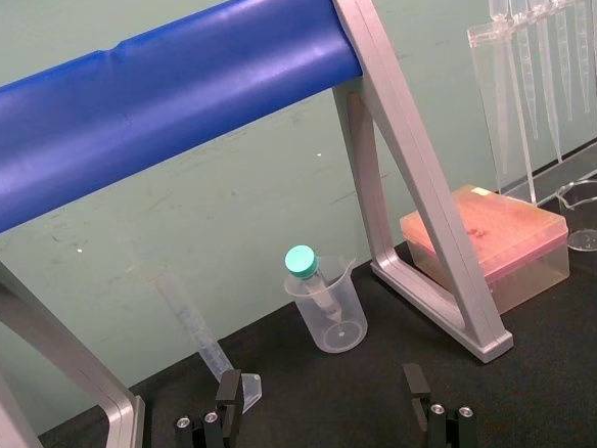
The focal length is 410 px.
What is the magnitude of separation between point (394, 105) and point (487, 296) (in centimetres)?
13.4

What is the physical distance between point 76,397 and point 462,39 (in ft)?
3.067

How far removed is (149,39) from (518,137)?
262mm

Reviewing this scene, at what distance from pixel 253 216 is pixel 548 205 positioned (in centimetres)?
45.1

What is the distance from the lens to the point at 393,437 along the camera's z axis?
0.254 meters

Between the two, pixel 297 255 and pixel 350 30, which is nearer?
pixel 350 30

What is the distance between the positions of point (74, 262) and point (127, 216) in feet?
0.374

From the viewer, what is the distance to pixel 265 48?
0.798ft

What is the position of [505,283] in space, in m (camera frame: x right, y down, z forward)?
(0.146, 0.042, 0.281)

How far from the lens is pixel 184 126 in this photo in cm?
24.0

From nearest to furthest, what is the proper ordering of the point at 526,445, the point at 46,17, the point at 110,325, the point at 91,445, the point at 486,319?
the point at 526,445, the point at 486,319, the point at 91,445, the point at 46,17, the point at 110,325

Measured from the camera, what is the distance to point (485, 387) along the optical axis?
25.6 cm

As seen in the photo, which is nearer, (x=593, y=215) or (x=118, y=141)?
(x=118, y=141)

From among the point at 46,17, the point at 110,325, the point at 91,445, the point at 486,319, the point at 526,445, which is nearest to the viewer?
the point at 526,445

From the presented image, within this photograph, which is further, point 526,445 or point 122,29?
point 122,29

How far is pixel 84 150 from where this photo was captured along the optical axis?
0.768 feet

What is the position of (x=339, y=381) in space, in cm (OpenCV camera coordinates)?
(3.3, 12.4, 31.8)

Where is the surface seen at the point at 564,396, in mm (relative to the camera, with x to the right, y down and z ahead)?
(154, 100, 228)

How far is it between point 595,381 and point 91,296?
68.7 centimetres

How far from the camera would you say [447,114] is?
2.395 ft

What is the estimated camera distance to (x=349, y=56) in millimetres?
247

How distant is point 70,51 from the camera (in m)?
0.558

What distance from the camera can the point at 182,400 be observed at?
38.7 centimetres
